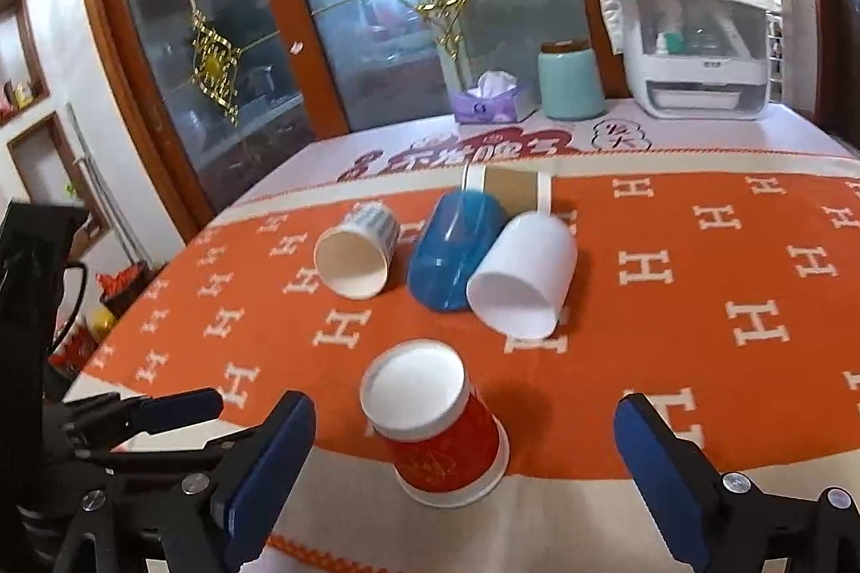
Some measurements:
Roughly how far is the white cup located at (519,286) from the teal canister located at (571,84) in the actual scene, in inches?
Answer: 20.1
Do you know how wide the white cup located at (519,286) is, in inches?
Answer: 2.5
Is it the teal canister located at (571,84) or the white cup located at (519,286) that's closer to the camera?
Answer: white cup
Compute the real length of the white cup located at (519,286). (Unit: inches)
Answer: 4.0
